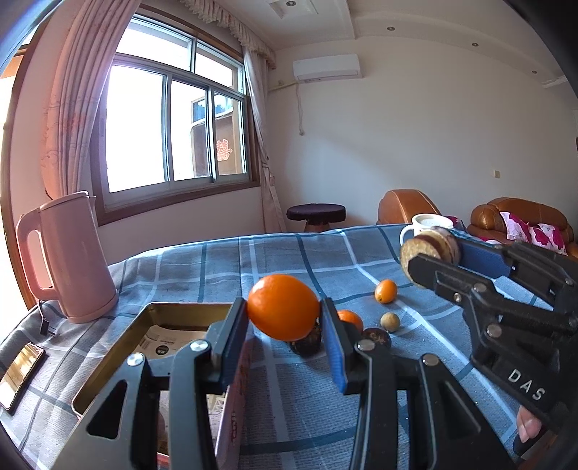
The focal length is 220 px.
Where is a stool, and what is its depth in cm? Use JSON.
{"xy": [318, 216], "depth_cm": 208.5}
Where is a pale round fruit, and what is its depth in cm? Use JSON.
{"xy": [390, 322], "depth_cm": 24.3}
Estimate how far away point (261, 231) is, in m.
2.512
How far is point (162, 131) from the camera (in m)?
1.230
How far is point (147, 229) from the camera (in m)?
1.142
